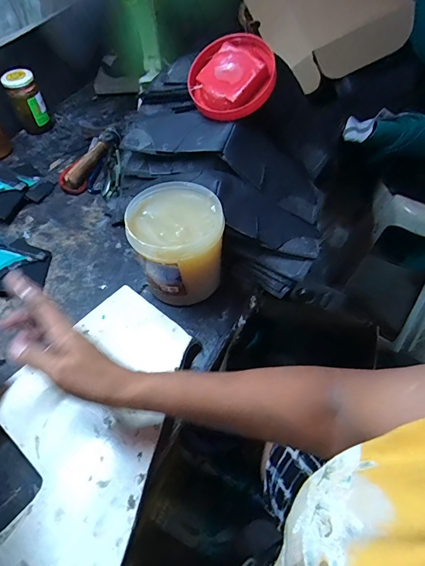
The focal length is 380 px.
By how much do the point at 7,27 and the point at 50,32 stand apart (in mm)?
112

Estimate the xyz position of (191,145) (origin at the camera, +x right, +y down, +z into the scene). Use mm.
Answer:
(-30, -197, 541)

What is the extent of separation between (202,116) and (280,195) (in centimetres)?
16.3

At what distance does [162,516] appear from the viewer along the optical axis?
1008mm

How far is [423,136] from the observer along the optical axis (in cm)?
82.4

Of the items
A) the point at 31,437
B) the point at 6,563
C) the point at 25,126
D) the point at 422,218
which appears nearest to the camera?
the point at 6,563

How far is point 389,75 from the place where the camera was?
85.6 cm

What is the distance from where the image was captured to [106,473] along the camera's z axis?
38.8 centimetres

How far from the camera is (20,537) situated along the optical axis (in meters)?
0.359

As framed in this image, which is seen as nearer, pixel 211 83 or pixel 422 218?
pixel 211 83

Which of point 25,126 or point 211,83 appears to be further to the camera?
point 25,126

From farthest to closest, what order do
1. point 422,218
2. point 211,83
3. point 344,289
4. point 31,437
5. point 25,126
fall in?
point 344,289, point 422,218, point 25,126, point 211,83, point 31,437

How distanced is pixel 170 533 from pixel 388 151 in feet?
3.621

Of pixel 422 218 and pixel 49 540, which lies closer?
pixel 49 540

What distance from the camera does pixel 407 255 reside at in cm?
124.2

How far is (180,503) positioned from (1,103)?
1059 mm

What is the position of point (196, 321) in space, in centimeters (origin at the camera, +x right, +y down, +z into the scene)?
(-2.2, 5.3, 52.3)

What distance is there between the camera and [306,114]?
58.1 cm

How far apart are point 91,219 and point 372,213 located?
0.786 meters

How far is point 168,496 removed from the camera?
3.374ft

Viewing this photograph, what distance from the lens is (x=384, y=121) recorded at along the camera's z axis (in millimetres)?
834

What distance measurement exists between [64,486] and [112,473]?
49mm

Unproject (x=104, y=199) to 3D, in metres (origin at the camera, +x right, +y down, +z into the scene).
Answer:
(-0.194, -0.150, 0.676)
